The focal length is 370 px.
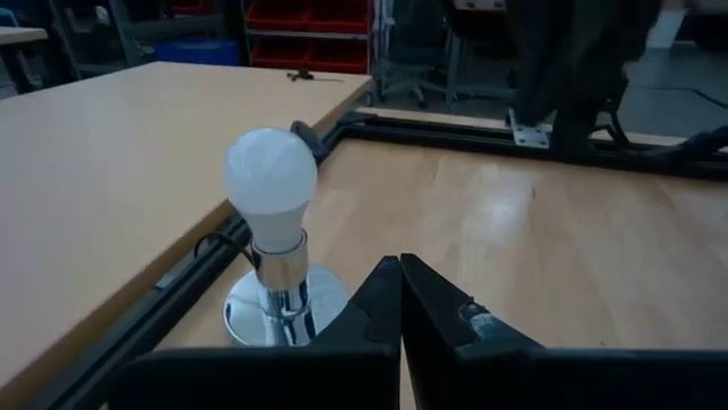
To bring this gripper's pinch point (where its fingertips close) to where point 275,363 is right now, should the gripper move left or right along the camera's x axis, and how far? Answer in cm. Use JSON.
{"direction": "left", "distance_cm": 1.9}

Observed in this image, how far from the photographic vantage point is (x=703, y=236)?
0.408m

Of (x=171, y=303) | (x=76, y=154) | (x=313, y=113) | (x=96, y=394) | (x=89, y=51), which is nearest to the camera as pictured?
(x=96, y=394)

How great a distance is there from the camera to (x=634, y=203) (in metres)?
0.466

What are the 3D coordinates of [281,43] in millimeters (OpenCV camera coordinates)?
(-781, -1511, 3369)

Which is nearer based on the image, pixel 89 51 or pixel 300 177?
pixel 300 177

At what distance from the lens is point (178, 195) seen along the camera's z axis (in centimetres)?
45.7

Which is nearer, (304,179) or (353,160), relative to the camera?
(304,179)

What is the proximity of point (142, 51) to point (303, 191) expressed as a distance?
11.333 ft

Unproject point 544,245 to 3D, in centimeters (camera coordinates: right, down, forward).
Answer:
(19.0, 3.9, 39.1)

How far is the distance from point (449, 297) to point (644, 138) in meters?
0.716

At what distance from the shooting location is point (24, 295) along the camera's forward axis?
313 millimetres

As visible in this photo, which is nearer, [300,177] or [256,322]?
[300,177]

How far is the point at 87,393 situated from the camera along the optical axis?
0.765 feet

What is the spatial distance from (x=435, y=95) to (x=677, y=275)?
3.296 metres

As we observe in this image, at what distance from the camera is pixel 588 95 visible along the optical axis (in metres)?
0.519

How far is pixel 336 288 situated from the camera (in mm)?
321

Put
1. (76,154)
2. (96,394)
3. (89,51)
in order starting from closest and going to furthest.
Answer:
1. (96,394)
2. (76,154)
3. (89,51)

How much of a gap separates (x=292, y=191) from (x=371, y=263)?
0.151m

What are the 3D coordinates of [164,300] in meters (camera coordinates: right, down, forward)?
(-0.164, 0.075, 0.297)

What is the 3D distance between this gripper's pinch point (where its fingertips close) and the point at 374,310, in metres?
0.041

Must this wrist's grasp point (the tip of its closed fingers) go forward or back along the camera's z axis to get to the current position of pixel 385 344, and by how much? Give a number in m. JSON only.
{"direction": "back", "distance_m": 0.052}

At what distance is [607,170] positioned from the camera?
1.802 ft

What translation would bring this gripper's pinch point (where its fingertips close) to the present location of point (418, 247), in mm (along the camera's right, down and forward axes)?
(44, 22, 277)

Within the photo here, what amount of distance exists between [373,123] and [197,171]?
0.310 meters

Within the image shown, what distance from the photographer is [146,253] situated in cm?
36.1

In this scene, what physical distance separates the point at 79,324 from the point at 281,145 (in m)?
0.222
